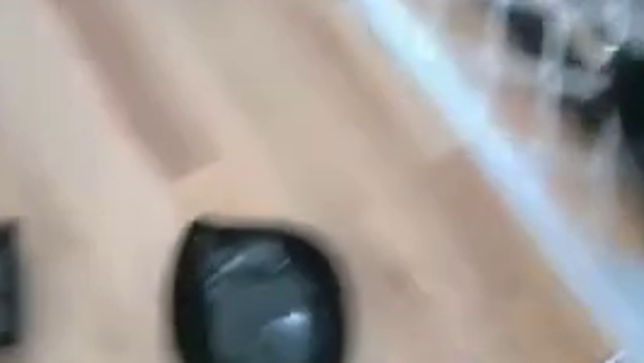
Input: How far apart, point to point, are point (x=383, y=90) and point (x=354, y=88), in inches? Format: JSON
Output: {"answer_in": 0.7}
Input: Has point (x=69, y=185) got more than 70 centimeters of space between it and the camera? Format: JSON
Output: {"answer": false}
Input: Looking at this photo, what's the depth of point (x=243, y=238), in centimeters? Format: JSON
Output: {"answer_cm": 39.9}
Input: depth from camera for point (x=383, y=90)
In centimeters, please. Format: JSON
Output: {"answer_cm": 46.7}
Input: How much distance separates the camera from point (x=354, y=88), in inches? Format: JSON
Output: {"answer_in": 18.4}
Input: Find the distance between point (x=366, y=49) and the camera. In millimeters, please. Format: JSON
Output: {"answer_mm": 478}
